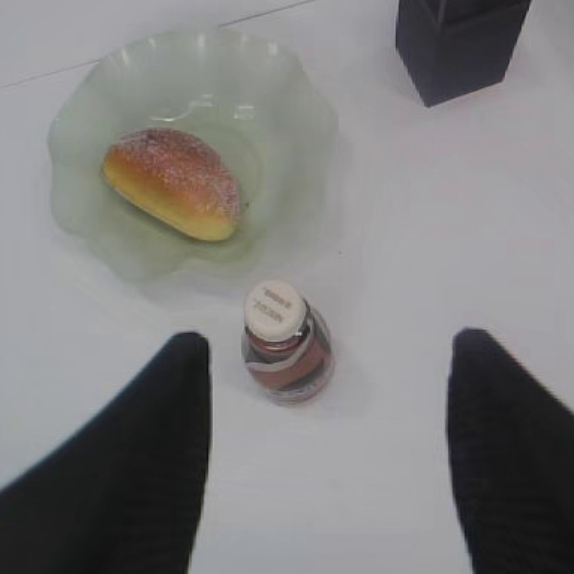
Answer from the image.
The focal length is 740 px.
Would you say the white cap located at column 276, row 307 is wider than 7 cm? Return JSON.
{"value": false}
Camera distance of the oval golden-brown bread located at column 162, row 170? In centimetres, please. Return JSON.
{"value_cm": 53.4}
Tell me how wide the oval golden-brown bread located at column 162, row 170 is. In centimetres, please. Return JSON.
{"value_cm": 6.8}
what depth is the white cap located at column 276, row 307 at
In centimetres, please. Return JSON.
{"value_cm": 38.4}
